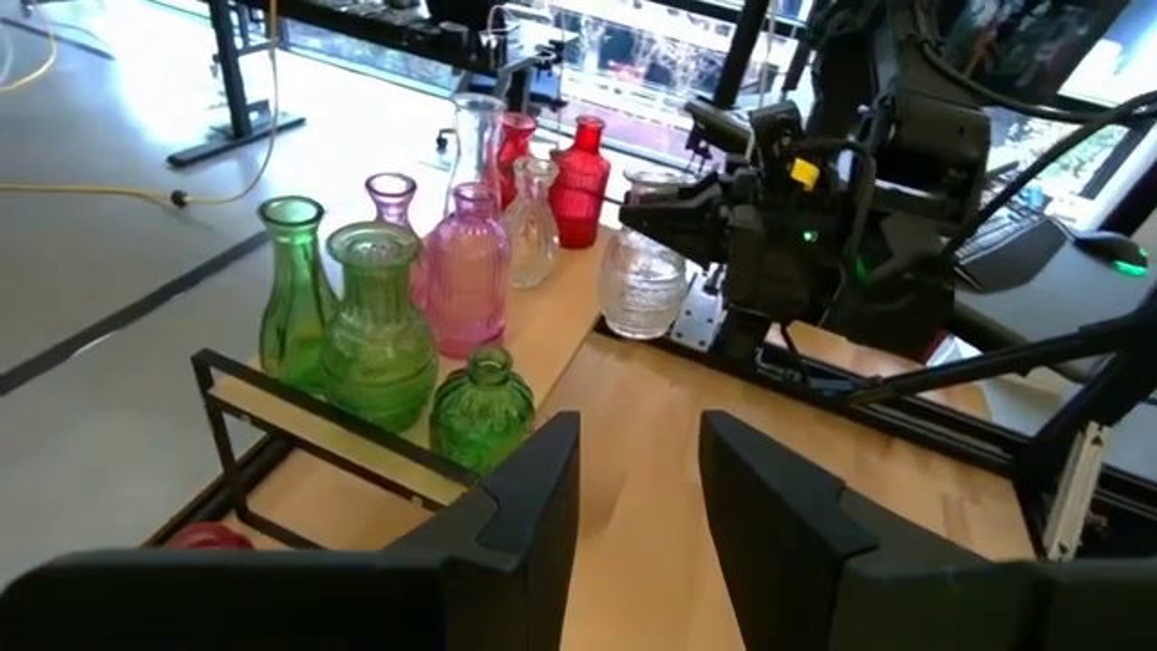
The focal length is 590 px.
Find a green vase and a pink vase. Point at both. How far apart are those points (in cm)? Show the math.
Green vase: at (483, 398), depth: about 34.7 cm
Pink vase: at (467, 243), depth: about 40.3 cm
Gap in the image plane: about 10.3 cm
Depth gap = 40.3 - 34.7 = 5.6 cm
Straight-line distance = sqrt(gap in the image plane^2 + depth gap^2) = sqrt(10.3^2 + 5.6^2) = 11.7 cm
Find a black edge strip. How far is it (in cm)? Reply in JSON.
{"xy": [33, 367], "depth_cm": 158.1}
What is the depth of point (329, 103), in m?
3.371
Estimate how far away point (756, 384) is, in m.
0.730
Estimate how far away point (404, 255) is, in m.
0.326
